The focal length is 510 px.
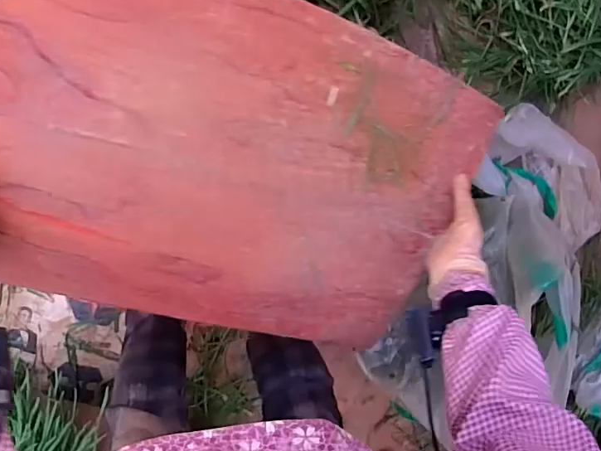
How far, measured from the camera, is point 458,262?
0.574m

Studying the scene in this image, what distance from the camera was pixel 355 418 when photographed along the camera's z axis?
54.83 inches

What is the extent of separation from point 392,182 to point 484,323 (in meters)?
0.201

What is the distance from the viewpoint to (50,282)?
1.658ft

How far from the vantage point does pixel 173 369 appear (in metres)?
0.674

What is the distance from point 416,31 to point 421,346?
668mm

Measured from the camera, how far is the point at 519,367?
17.38 inches

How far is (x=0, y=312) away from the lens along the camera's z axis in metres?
0.910

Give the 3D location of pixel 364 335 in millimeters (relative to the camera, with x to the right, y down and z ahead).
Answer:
(99, 155, 732)

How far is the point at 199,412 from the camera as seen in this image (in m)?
1.207

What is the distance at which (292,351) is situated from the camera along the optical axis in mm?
770

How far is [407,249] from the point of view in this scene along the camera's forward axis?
2.218 feet

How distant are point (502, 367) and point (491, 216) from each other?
1.863 ft

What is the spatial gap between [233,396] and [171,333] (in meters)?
0.559

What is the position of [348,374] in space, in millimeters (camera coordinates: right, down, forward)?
(144, 387, 1326)

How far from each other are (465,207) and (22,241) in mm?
519

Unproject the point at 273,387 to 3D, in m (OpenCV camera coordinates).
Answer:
(-0.030, 0.229, 0.708)

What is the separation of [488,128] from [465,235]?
0.462 ft
